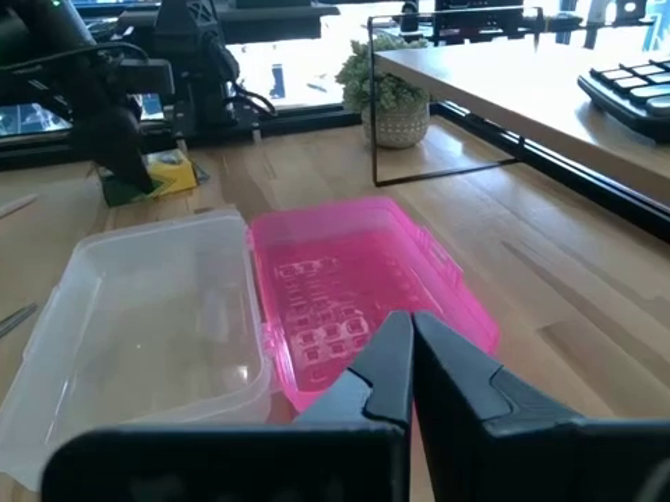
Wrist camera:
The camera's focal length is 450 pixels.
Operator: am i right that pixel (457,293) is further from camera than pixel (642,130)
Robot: Yes
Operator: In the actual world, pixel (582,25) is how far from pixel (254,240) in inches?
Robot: 94.9
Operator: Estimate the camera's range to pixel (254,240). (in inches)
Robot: 15.7
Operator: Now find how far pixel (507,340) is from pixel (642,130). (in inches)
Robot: 6.1
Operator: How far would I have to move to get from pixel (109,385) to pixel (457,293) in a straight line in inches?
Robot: 9.2
